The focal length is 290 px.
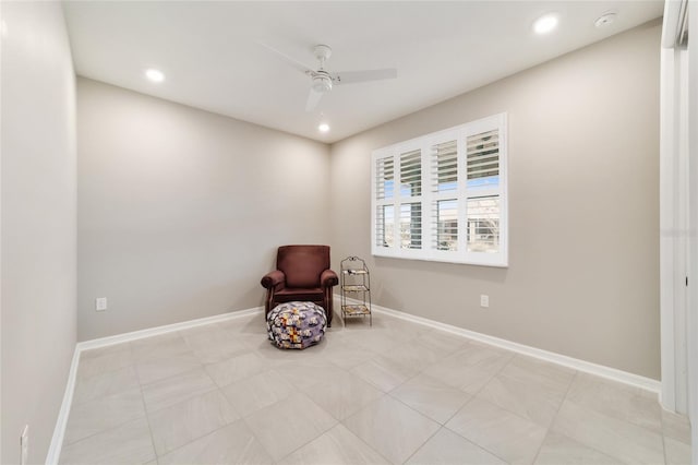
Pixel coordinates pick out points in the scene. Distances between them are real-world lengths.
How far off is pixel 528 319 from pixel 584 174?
4.55 ft

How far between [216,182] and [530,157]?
11.8 feet

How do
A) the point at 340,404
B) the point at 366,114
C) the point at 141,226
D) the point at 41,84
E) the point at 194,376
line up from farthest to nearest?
the point at 366,114 → the point at 141,226 → the point at 194,376 → the point at 340,404 → the point at 41,84

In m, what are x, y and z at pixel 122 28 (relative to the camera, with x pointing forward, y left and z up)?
(2.21, 1.73, 1.56)

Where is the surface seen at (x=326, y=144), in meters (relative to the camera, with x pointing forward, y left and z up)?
(5.01, 0.39, 1.52)

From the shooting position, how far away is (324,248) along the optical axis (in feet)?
13.8

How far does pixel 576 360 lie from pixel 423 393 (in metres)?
1.45

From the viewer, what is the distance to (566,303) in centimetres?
254

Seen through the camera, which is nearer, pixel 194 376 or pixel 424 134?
pixel 194 376

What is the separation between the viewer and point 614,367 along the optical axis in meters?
2.31

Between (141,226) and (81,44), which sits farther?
(141,226)

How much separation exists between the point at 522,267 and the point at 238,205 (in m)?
3.47

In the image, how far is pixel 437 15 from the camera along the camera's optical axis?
208cm

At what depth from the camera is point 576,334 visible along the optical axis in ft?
8.16

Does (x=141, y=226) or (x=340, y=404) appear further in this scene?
(x=141, y=226)

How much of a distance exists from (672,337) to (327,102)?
3595mm

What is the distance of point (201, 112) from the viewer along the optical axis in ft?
11.9

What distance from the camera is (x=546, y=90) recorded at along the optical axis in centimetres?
263

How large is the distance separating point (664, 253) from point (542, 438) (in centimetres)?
146

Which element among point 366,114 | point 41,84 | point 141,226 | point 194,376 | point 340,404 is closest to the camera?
point 41,84

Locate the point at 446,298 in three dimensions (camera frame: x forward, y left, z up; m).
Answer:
(3.38, -1.14, -0.77)

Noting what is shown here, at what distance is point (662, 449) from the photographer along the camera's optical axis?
159 cm

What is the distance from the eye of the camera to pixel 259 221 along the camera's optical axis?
13.6 ft
